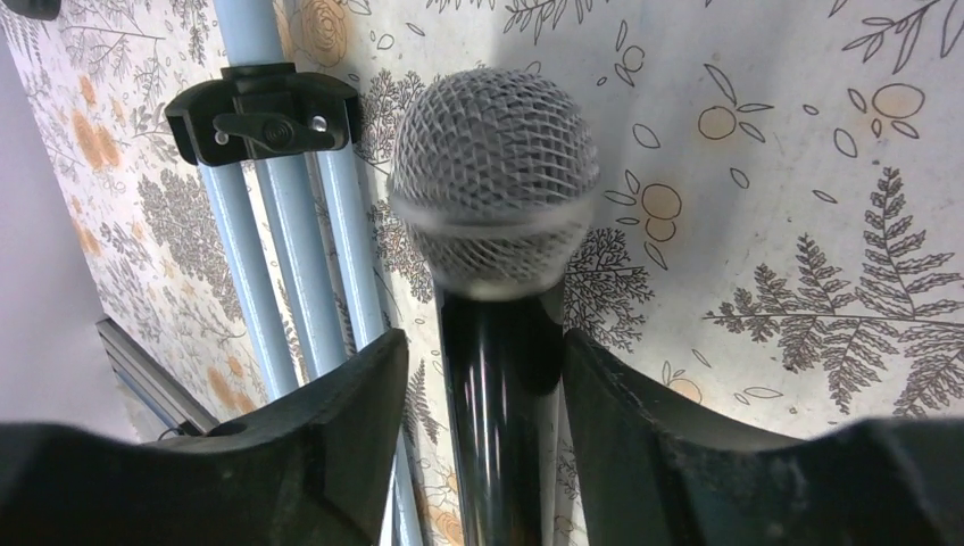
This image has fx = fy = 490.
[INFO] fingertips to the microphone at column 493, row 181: 58 mm
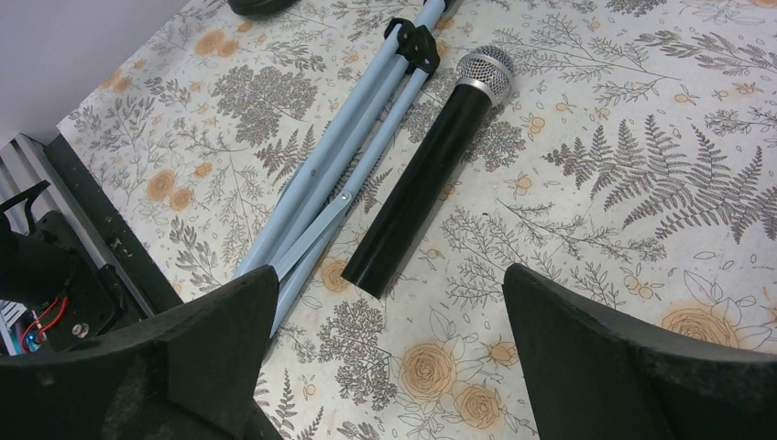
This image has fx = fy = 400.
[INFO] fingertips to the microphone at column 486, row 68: 233 mm
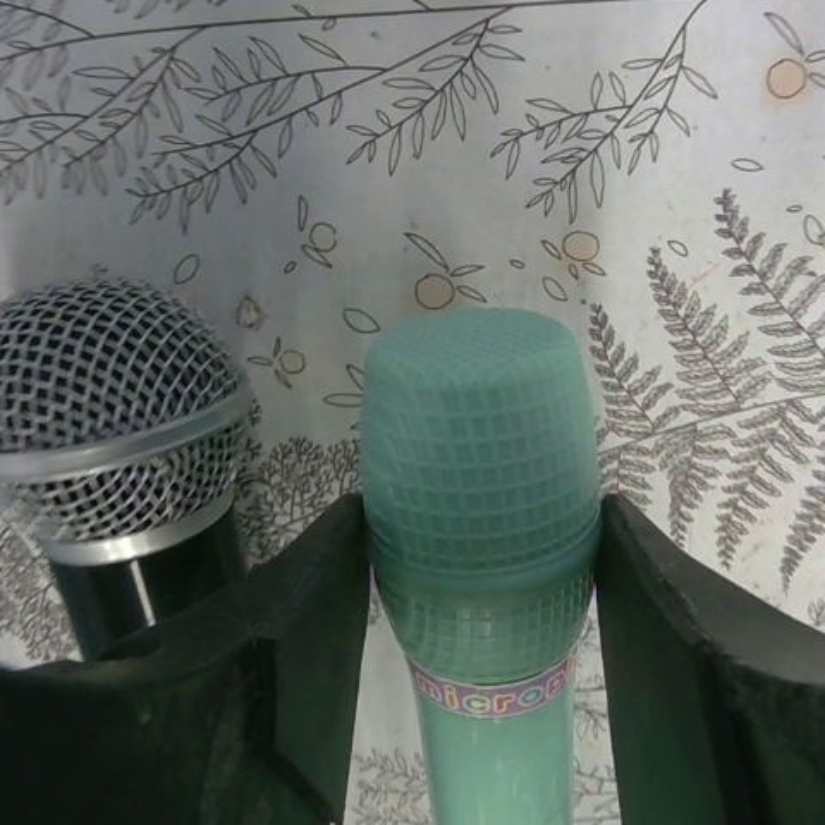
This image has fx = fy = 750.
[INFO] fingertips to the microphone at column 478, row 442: 35 mm
